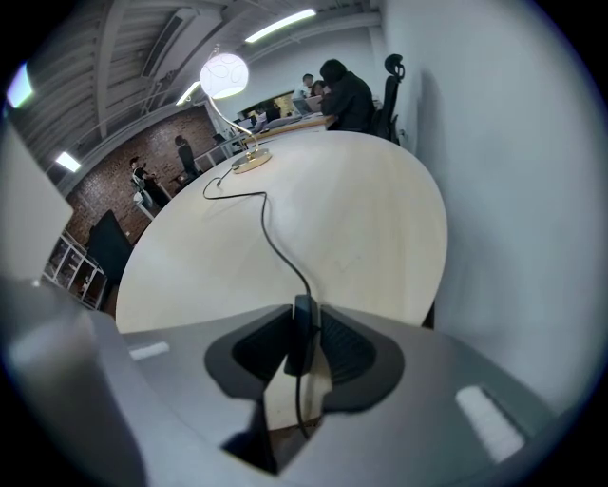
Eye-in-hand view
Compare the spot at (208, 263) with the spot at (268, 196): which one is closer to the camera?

spot at (208, 263)

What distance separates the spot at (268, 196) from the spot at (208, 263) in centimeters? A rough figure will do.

17

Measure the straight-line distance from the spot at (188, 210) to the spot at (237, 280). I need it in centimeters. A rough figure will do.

38

